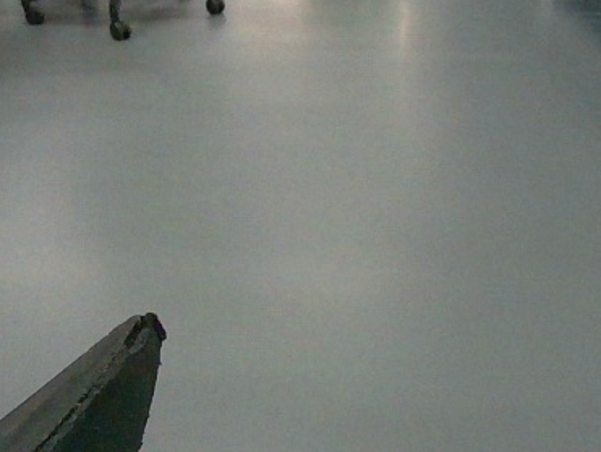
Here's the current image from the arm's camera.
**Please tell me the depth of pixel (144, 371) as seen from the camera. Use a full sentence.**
The image puts pixel (144, 371) at a depth of 101 mm.

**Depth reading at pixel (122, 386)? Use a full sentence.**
Pixel (122, 386) appears at a camera distance of 93 mm.

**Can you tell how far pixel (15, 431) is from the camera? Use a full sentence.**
The camera depth at pixel (15, 431) is 80 mm.

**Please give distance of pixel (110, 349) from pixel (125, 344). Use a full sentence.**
A straight line from pixel (110, 349) to pixel (125, 344) would be 2 mm long.

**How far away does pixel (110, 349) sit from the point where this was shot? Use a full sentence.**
Seen from the camera, pixel (110, 349) lies at a depth of 93 mm.

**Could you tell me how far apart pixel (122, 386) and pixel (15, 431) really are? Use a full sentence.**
The distance separating pixel (122, 386) and pixel (15, 431) is roughly 16 mm.

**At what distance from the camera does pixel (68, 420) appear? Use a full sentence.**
Pixel (68, 420) has a depth from the camera of 81 mm.

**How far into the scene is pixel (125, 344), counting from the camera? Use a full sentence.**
Measured from the camera, pixel (125, 344) is 95 mm away.

